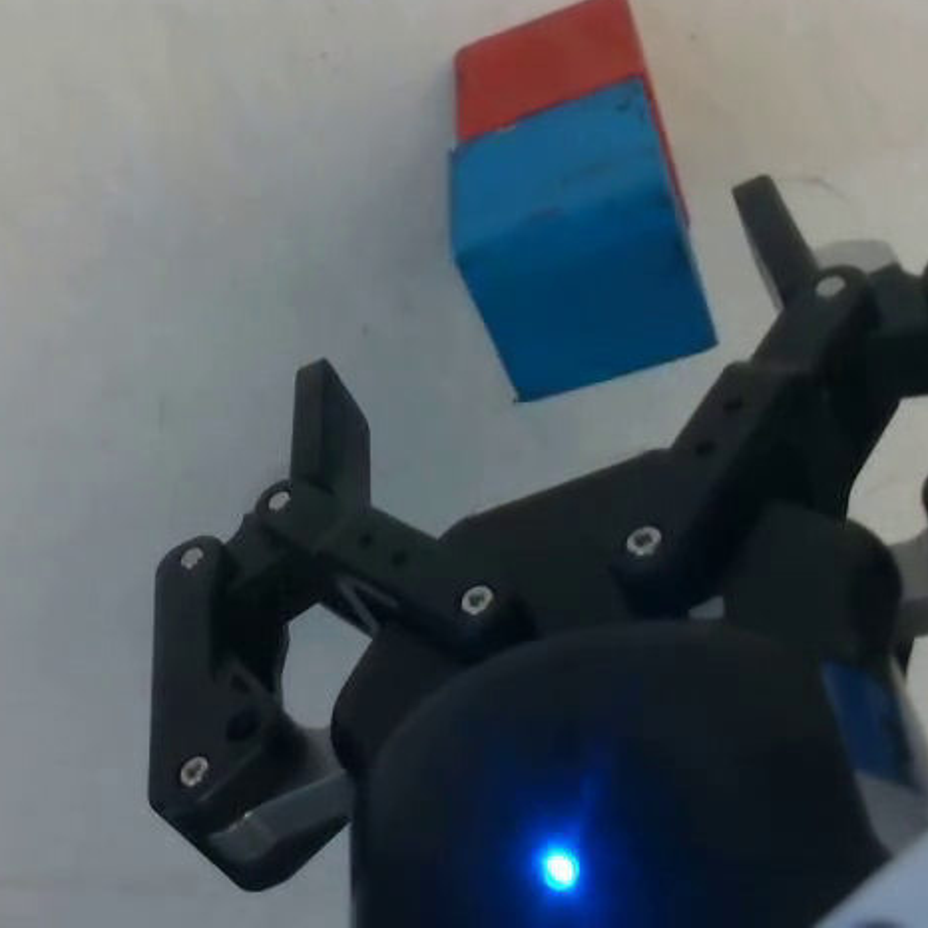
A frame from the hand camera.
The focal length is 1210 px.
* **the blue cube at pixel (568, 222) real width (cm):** 4.8
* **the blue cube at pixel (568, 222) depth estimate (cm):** 26.1
